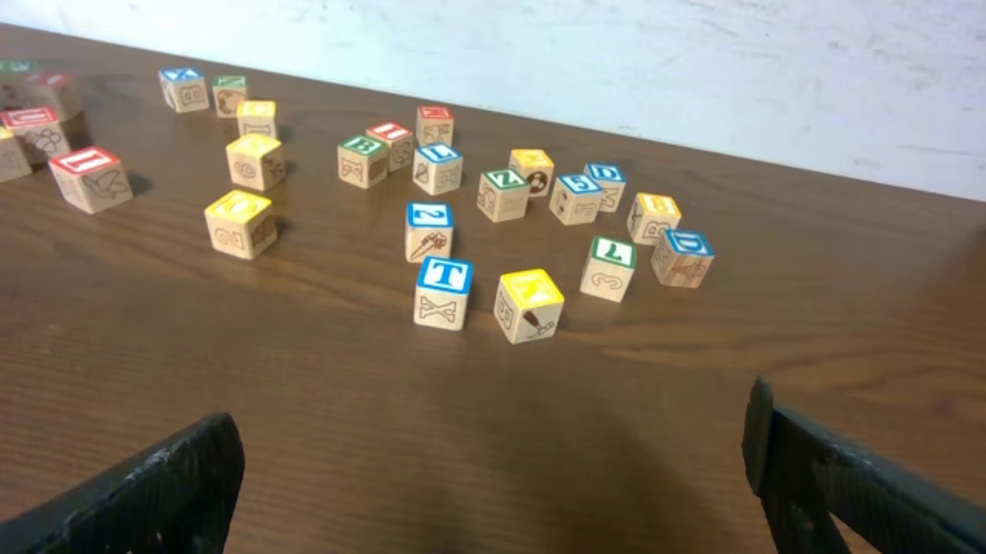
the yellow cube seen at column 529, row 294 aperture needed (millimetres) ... 43
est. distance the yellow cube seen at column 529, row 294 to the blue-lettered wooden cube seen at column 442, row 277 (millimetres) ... 50
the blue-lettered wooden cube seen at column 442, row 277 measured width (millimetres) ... 29
